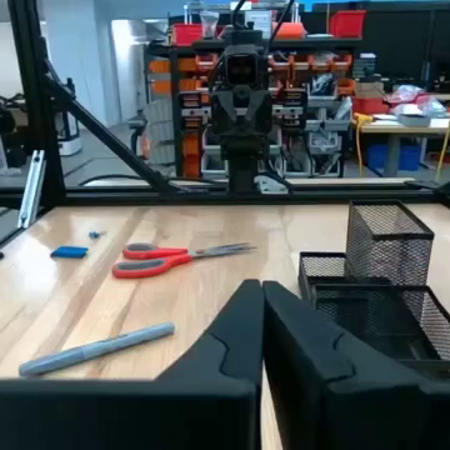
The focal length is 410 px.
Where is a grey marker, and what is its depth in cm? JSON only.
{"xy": [74, 355], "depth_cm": 34.8}
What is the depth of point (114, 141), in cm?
71.9
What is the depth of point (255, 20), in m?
2.160
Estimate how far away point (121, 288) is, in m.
0.470
